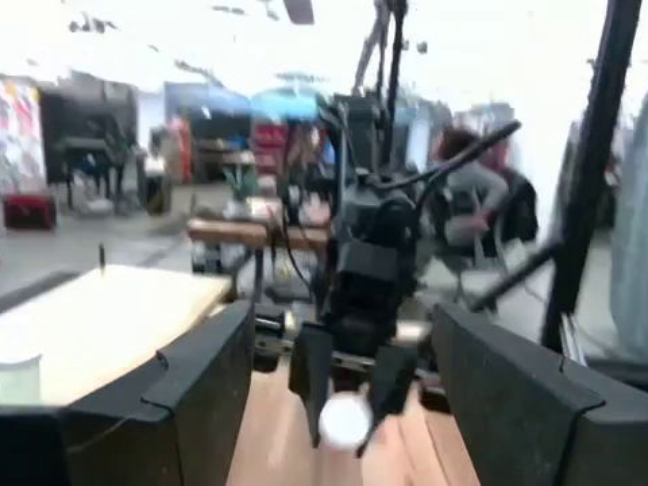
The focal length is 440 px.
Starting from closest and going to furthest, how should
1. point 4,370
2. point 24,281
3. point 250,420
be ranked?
point 4,370 → point 250,420 → point 24,281

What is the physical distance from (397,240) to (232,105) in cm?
501.3

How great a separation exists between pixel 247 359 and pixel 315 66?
5219mm

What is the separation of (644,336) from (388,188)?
2.897 m

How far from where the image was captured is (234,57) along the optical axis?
4.867 metres

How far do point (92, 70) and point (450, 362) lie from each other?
572.2cm

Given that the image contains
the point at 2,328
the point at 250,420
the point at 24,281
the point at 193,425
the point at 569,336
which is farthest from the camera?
the point at 24,281

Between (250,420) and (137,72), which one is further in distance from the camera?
(137,72)

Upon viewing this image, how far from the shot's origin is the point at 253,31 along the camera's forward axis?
480.9 centimetres

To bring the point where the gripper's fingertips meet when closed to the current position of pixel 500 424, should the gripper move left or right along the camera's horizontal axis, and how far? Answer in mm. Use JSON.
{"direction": "right", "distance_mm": 24}

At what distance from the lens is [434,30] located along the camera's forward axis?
4382 mm

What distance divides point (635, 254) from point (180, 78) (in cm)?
457.7

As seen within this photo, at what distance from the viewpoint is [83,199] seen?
4.913 metres

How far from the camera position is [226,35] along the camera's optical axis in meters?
4.812

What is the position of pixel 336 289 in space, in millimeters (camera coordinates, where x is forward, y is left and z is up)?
(341, -10, -36)

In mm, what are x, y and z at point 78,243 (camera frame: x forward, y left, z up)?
(4047, 2318, -6)

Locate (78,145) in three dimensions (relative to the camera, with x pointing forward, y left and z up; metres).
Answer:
(4.858, 2.781, 1.110)

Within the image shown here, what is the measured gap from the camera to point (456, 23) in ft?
14.269

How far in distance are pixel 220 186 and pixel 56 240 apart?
72.70 inches

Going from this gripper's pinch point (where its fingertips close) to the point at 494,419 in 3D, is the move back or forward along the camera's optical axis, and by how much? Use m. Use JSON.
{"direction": "back", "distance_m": 0.030}

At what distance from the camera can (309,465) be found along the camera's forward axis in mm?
476

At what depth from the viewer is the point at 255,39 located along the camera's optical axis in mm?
4827

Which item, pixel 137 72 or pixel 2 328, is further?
pixel 137 72

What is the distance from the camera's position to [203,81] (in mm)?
4910

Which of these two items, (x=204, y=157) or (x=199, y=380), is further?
(x=204, y=157)

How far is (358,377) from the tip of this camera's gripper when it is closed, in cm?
24.1

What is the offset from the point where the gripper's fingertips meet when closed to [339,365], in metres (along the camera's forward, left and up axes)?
(0.222, -0.004, -0.073)
